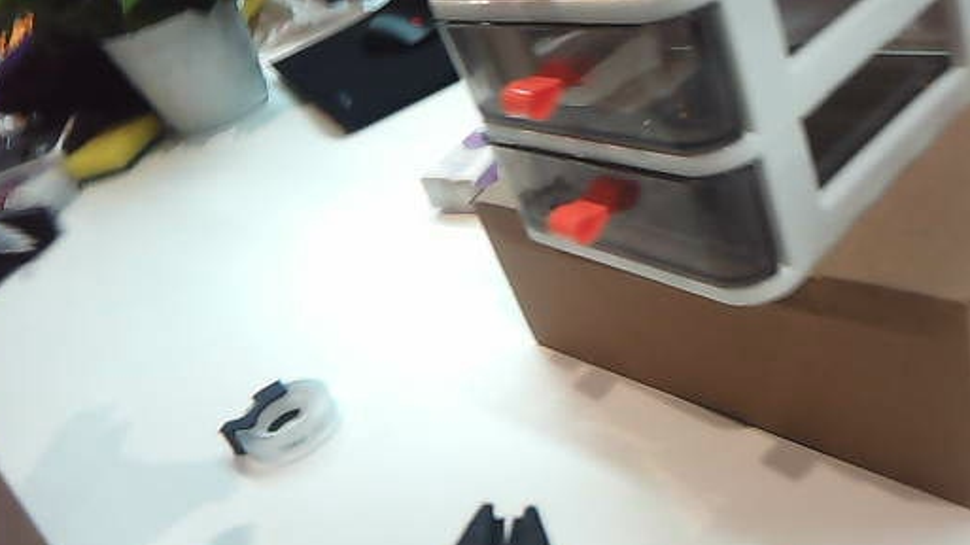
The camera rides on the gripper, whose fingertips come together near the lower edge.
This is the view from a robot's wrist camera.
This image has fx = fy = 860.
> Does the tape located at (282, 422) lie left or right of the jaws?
left
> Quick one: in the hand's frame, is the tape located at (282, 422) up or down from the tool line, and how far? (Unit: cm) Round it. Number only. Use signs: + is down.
26
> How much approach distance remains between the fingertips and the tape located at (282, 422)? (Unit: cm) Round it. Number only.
27
